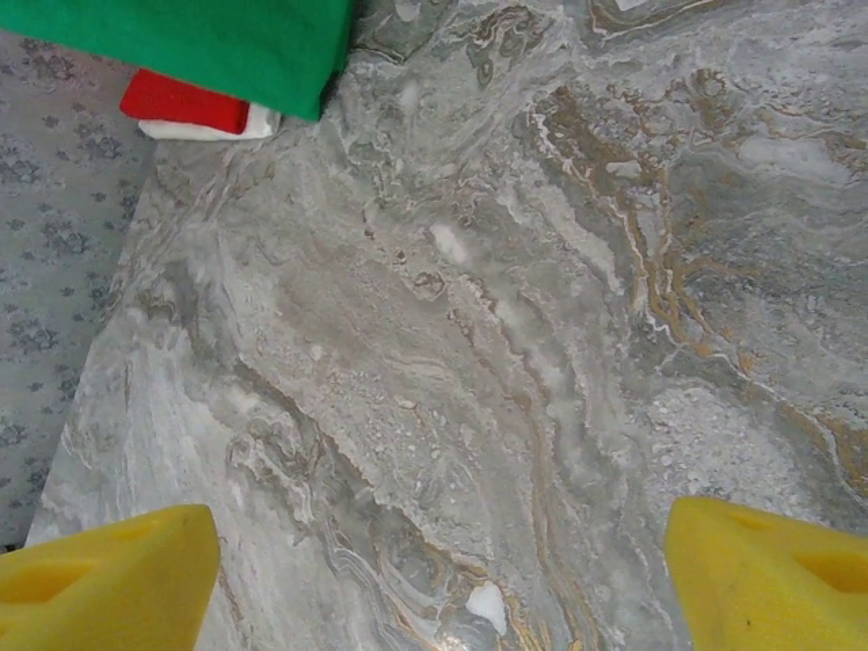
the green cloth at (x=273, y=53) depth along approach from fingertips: 33 cm
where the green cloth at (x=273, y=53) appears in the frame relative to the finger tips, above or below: above
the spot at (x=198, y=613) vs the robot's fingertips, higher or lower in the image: lower
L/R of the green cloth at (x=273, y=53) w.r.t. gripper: left
